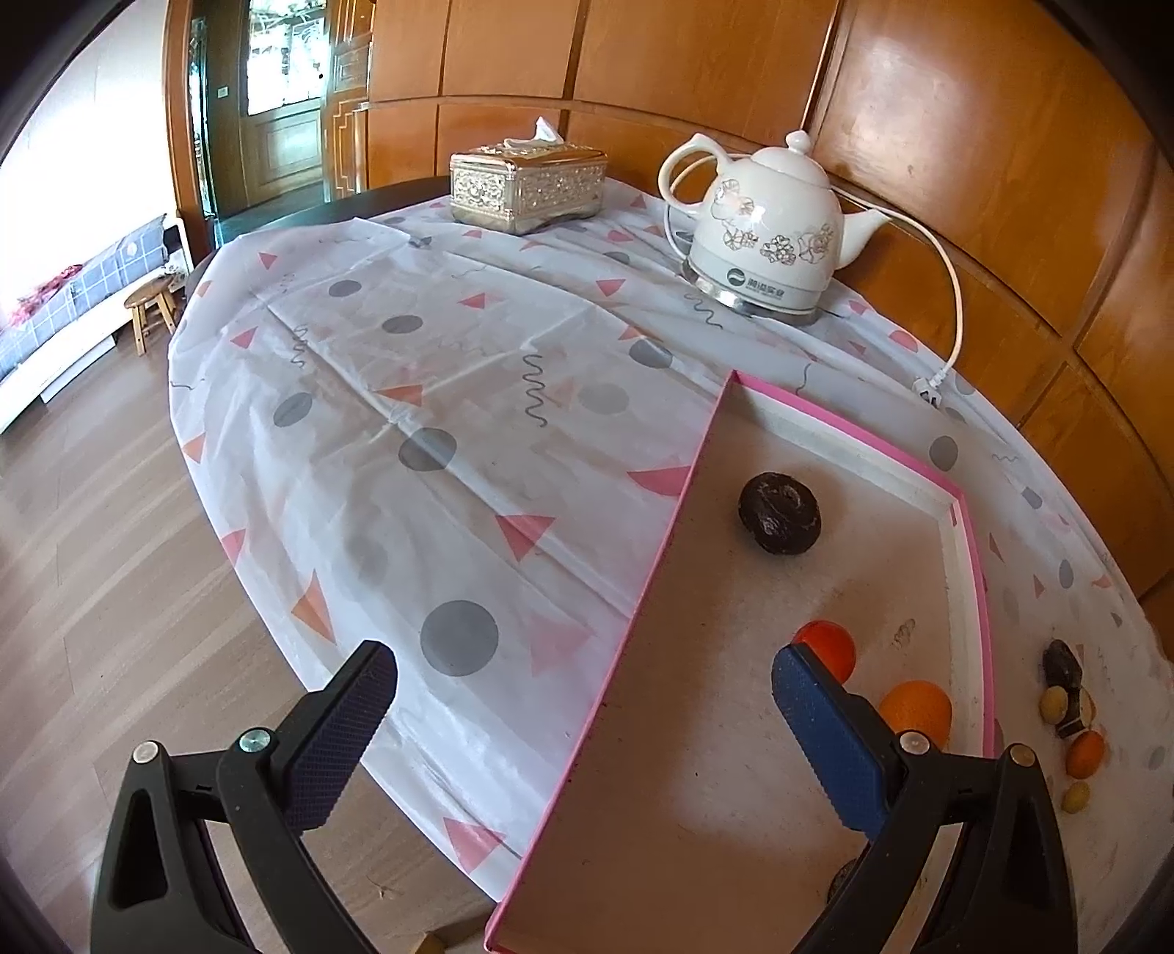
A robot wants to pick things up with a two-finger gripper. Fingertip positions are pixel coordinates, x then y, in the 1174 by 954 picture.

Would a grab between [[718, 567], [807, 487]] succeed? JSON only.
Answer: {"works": true}

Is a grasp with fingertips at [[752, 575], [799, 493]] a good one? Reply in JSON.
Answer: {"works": true}

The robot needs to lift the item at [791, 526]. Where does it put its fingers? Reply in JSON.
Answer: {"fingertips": [[720, 485], [822, 567]]}

